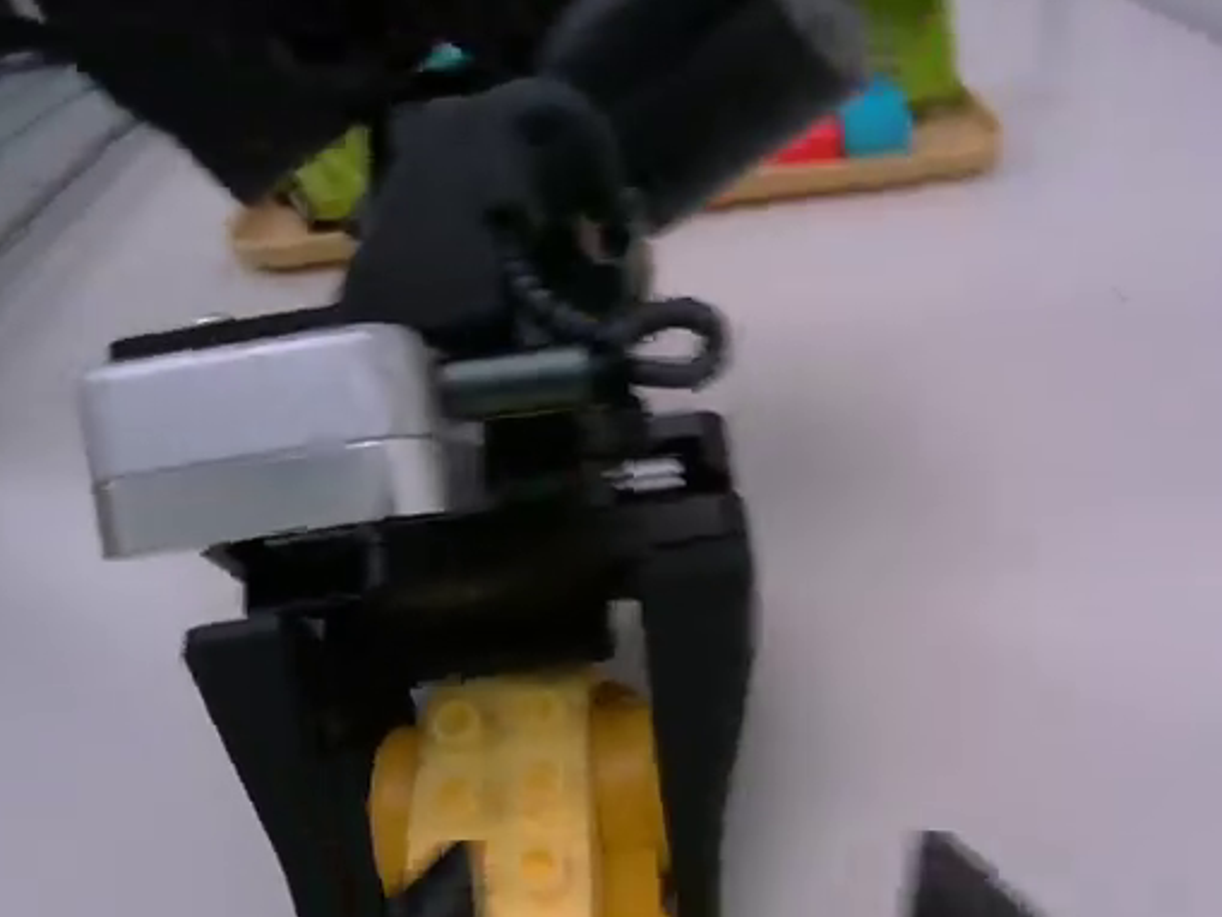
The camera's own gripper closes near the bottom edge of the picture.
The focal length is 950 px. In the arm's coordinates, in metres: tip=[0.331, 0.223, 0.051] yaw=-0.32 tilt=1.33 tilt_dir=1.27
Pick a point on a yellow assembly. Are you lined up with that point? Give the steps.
Yellow assembly: at (536, 896)
Where the gripper would land if lowered straight down: below the image
Offset right in the image ≈ -0.030 m
Offset up in the image ≈ 0.030 m
Image right, in the arm's axes = (cos(yaw), sin(yaw)) = (cos(-0.32), sin(-0.32)) = (0.949, -0.315)
Image up, in the arm's axes = (-sin(yaw), cos(yaw)) = (0.315, 0.949)
Move = offset right × image right + offset up × image up = -0.030 × (0.949, -0.315) + 0.030 × (0.315, 0.949) = (-0.019, 0.038) m
Target = tip + move = (0.331, 0.223) + (-0.019, 0.038) = (0.312, 0.261) m
Distance to move = √((-0.019)² + 0.038²) = 0.042 m
Lined up (within 0.02 m)? 0.042 ≥ 0.02, so no
